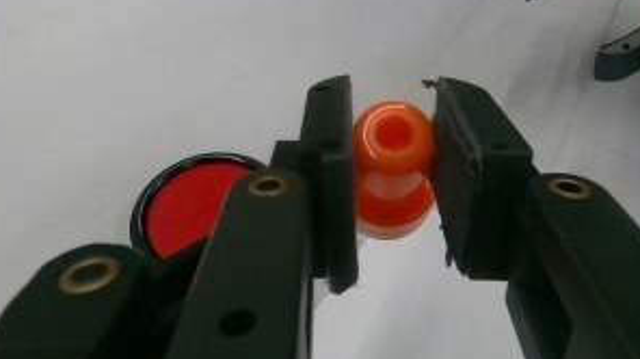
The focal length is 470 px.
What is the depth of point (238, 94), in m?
0.265
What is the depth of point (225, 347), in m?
0.049
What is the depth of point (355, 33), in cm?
31.1
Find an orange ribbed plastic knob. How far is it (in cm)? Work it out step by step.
Pixel: (394, 137)
Endpoints: (394, 102), (394, 238)
Size in the image = 238 − 102 = 136 px
Actual size ≈ 3.5 cm
Distance from the camera = focal length × actual size ÷ size in the image = 470 × 3.5 ÷ 136 = 12.1 cm
